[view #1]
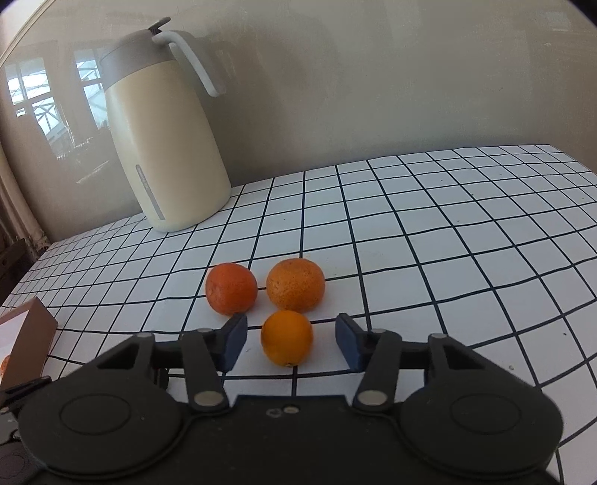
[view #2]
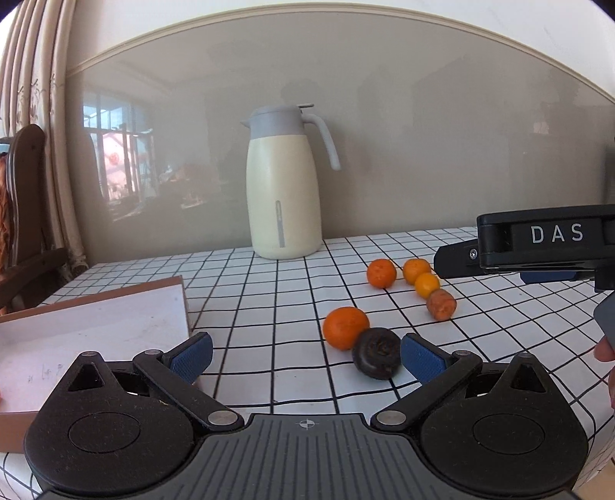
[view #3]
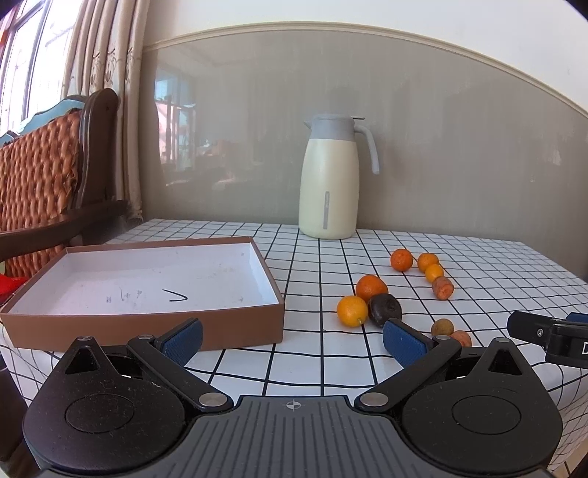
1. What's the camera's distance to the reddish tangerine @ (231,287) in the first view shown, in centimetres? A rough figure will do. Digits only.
19
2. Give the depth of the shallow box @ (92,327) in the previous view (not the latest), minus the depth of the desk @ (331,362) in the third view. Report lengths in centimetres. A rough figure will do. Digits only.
5
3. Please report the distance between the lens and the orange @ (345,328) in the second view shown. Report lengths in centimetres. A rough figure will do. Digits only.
23
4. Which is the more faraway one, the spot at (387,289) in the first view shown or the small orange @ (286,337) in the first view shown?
spot at (387,289) in the first view shown
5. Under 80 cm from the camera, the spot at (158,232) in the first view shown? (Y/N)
Y
